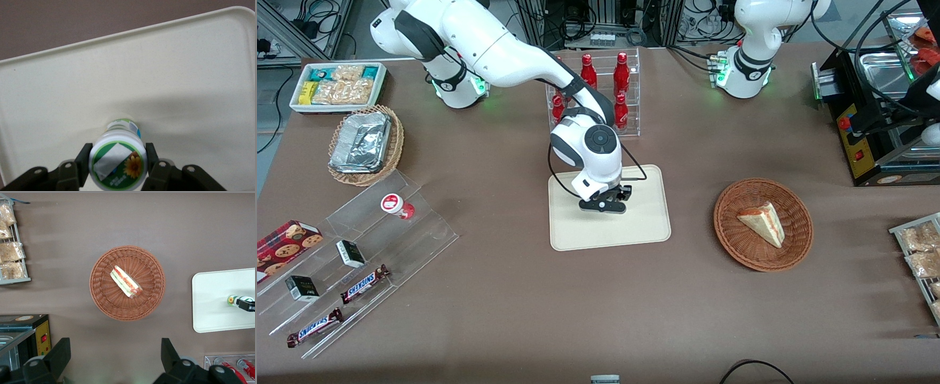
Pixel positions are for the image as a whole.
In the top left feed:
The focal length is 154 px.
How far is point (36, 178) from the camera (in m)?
0.093
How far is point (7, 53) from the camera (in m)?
0.215
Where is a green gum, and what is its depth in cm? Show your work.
Position in the image: (118, 159)
Edges: (89, 154), (146, 154)
Apparent size = 146 − 89 = 57 px
Physical size ≈ 4.8 cm
Distance from the camera = focal length × physical size / apparent size = 154 × 4.8 / 57 = 13.0 cm
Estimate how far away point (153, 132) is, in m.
0.215
